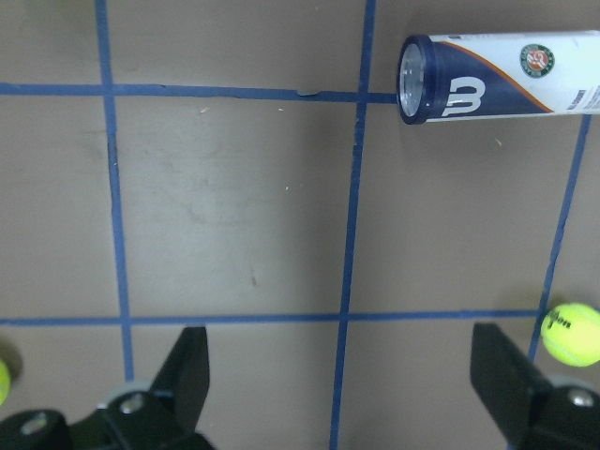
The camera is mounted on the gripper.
How far off is point (295, 344) from point (6, 371)? Tell me briefly. In the real scene, point (6, 371) and point (295, 344) are separated by 30.7 centimetres, point to point.
So how far away from us is point (543, 65) in this picture? Tell me briefly. Point (543, 65) has a depth from the camera of 36.6 centimetres.
How do point (295, 344) and point (515, 22) compare, which is closer to the camera? Tell me briefly. From the camera's viewpoint, the closer of point (295, 344) and point (515, 22) is point (515, 22).
